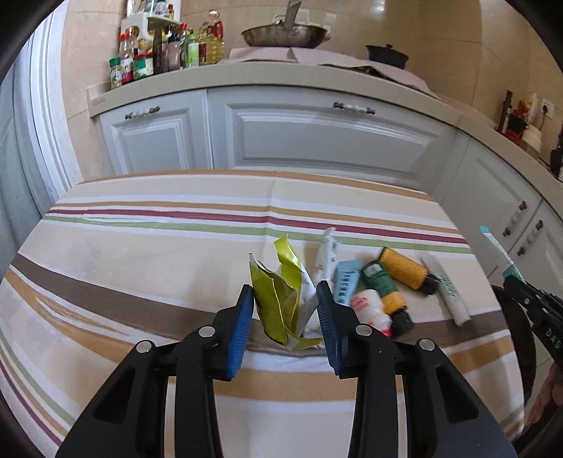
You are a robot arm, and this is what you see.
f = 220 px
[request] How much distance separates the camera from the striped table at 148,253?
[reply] 7.7 inches
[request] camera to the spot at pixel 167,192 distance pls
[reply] 10.9 inches
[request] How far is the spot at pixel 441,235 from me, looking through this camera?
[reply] 9.8 inches
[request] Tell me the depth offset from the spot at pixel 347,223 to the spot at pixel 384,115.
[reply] 9.9 inches
